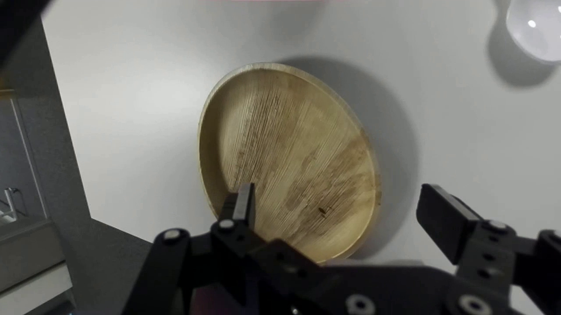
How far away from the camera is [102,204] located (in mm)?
673

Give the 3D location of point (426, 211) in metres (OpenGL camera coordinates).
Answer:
(0.072, -0.026, -0.159)

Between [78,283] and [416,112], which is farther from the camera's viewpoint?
[78,283]

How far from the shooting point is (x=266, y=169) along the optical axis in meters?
0.395

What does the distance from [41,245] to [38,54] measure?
149.8cm

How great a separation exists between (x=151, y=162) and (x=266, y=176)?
0.246m

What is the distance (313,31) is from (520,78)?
18.7 centimetres

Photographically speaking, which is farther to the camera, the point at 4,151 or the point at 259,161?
the point at 4,151

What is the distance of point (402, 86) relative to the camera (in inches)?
11.89

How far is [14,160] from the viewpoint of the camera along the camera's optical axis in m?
2.621

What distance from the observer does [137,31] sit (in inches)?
18.40

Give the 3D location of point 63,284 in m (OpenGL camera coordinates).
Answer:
(-1.851, -1.068, -2.733)

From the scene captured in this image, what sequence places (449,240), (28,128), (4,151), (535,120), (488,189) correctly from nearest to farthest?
(449,240)
(535,120)
(488,189)
(28,128)
(4,151)

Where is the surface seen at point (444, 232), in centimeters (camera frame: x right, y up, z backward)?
(7.2, -3.2, -14.1)

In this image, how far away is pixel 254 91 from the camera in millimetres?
366

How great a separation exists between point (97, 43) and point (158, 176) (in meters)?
0.239

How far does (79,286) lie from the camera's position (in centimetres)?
270.5

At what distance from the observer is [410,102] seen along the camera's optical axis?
0.303 metres

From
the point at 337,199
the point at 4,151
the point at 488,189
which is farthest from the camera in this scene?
the point at 4,151

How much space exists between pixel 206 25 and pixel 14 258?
9.637ft

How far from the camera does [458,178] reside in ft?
0.984

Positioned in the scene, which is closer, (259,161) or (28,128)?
(259,161)

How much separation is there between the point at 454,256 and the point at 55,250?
3.235 metres
